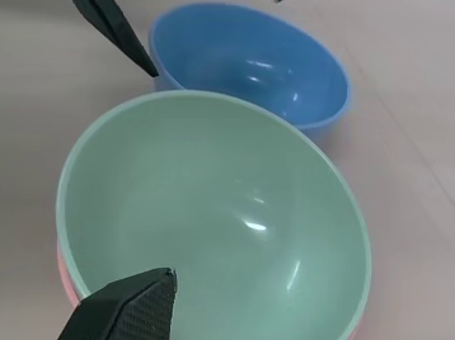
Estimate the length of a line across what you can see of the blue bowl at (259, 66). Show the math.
Actual span ~ 12.9 cm
Edge pixels: (150, 32), (350, 95)
Span in the image = sqrt((350 - 150)**2 + (95 - 32)**2) = 210 px
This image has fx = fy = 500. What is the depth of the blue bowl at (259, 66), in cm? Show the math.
Distance = focal length * actual span / span in the image = 500 * 12.9 / 210 = 30.7 cm
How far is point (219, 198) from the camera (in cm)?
25.9
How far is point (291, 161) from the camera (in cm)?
25.2
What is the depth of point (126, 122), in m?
0.209
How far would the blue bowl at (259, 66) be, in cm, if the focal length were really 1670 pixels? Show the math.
Distance = focal length * actual span / span in the image = 1670 * 12.9 / 210 = 102.6 cm
